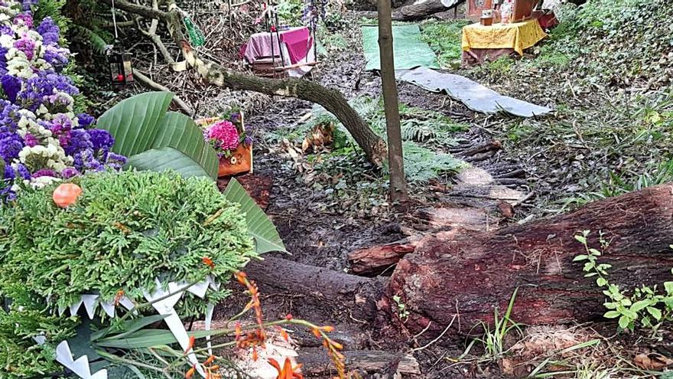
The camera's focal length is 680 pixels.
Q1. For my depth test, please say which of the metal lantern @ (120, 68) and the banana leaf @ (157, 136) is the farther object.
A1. metal lantern

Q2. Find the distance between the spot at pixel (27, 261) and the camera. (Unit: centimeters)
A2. 203.2

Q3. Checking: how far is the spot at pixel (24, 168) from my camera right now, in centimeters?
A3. 228.8

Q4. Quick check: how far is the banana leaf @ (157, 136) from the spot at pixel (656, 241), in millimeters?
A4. 1942

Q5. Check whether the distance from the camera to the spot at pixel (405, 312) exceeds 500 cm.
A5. no

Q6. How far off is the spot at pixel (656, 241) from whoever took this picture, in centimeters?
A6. 253.8

